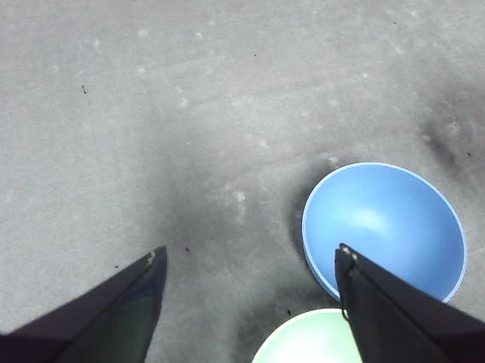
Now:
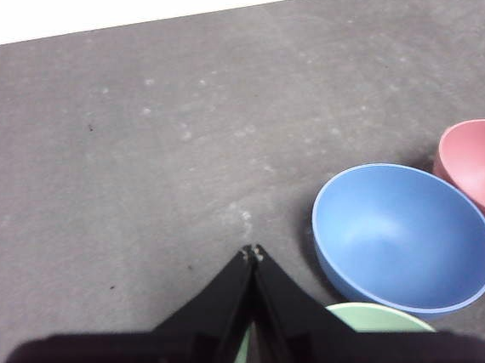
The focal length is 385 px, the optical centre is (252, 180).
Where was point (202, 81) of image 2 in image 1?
[198, 34]
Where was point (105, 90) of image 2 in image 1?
[97, 42]
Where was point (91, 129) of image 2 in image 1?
[85, 92]
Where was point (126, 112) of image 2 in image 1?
[120, 71]
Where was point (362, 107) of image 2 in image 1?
[363, 74]
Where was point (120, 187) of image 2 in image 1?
[118, 161]
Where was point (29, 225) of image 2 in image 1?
[33, 200]
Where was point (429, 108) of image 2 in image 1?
[432, 78]
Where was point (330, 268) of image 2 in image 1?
[314, 272]
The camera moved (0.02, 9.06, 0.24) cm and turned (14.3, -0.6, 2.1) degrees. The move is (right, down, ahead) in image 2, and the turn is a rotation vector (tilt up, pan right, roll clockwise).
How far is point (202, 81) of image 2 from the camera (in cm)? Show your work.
In image 1: (198, 34)
Lens distortion: small
Corrected for the turn = (198, 34) rotated by (-14.3, 0.6, -2.1) degrees = (202, 138)
Parallax in y = 138 - 81 = 57 px
Pixels from centre = 138 - 180 = -42 px
Depth = (focal length * move down - pixels from centre * move ahead) / parallax = (385 * 9.06 - (-42) * 0.24) / 57 = (3488.1 - (-10.08)) / 57 = 3498.18 / 57 = 61.4 cm
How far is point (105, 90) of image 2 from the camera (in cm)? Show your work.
In image 1: (97, 42)
Lens distortion: small
Corrected for the turn = (97, 42) rotated by (-14.3, 0.6, -2.1) degrees = (107, 149)
Parallax in y = 149 - 90 = 59 px
Pixels from centre = 149 - 180 = -31 px
Depth = (focal length * move down - pixels from centre * move ahead) / parallax = (385 * 9.06 - (-31) * 0.24) / 59 = (3488.1 - (-7.44)) / 59 = 3495.54 / 59 = 59.2 cm
